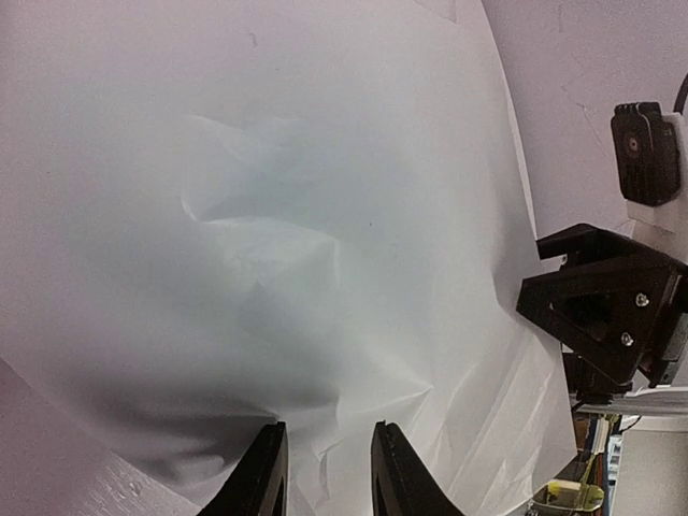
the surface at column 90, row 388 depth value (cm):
8.2
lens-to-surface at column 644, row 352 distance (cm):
13.4
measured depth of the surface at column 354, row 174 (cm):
17.3
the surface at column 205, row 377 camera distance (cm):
11.2
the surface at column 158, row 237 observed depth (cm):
10.6
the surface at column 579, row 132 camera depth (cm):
46.3
